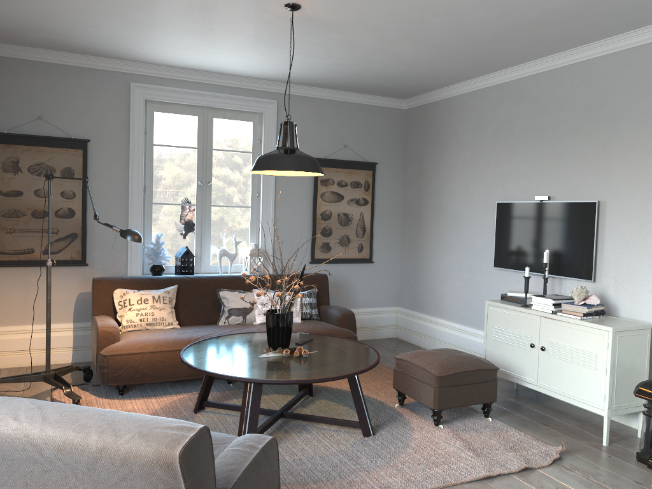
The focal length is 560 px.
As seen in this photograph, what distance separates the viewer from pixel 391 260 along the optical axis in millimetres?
6554

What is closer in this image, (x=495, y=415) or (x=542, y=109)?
(x=495, y=415)

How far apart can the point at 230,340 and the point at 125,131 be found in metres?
2.40

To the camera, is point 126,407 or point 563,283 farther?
point 563,283

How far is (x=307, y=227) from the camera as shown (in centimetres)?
607

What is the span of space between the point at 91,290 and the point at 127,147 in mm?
1355

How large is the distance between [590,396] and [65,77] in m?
4.87

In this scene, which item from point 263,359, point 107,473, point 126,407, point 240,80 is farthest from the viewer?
point 240,80

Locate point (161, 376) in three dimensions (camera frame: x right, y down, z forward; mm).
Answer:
(-1208, 997, 4144)

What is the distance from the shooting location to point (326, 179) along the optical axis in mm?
6082

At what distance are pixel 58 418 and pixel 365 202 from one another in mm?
4921

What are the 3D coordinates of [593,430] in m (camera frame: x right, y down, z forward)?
(1.81, 1.29, 3.84)

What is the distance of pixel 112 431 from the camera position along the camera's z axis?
157cm

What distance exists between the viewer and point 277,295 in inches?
143

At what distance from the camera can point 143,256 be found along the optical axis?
5.40m

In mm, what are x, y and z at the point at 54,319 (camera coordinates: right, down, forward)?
(-2423, 700, 5037)

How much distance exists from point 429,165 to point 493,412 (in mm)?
2868

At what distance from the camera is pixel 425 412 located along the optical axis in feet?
13.1

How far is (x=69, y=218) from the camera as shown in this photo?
5012 mm

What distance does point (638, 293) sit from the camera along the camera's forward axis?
3.92m

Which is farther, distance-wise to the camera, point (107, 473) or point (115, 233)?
point (115, 233)

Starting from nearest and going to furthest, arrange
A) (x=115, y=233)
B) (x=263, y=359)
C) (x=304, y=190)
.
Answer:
(x=263, y=359) < (x=115, y=233) < (x=304, y=190)

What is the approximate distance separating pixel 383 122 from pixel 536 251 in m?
2.48
